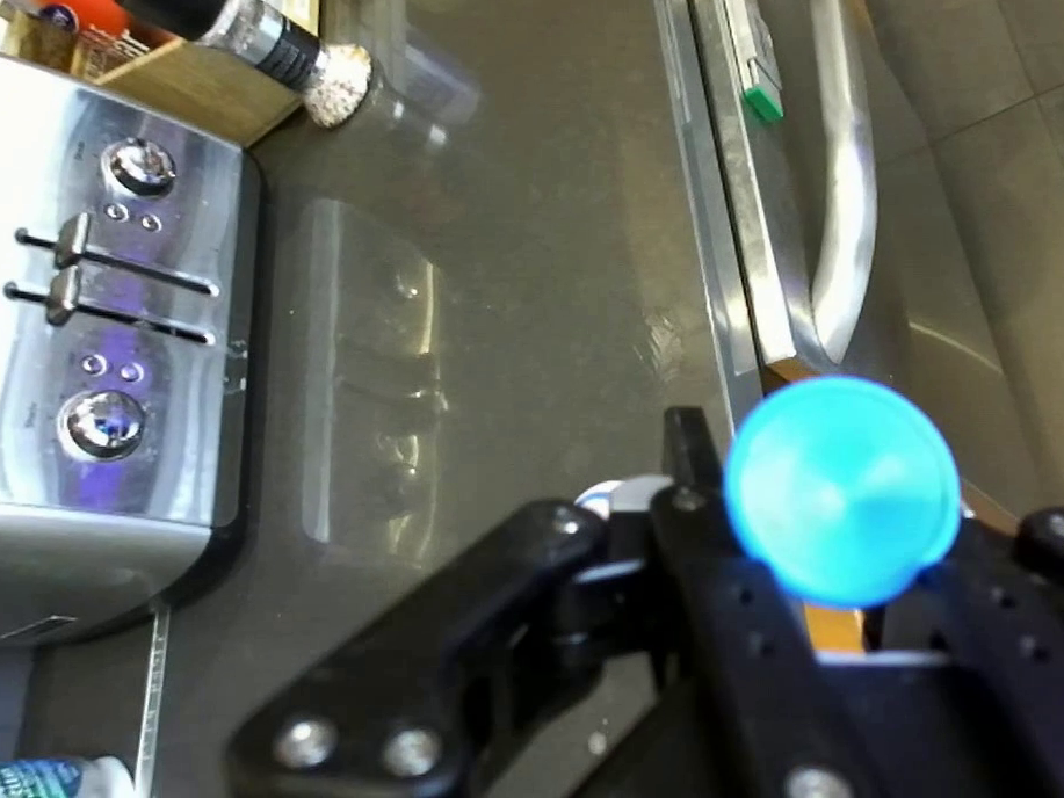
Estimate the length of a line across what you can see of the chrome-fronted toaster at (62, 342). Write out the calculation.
True size ≈ 33.8 cm
Opposite edges: (62, 75), (62, 637)
Size in the image = 637 − 75 = 562 px
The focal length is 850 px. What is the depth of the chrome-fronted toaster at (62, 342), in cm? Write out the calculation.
Depth = focal length × true size ÷ size in the image = 850 × 33.8 ÷ 562 = 51.1 cm
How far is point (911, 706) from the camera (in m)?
0.089
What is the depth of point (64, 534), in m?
0.424
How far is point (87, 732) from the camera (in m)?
0.567
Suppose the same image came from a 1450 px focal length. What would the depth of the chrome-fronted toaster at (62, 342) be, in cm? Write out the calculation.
Depth = focal length × true size ÷ size in the image = 1450 × 33.8 ÷ 562 = 87.2 cm
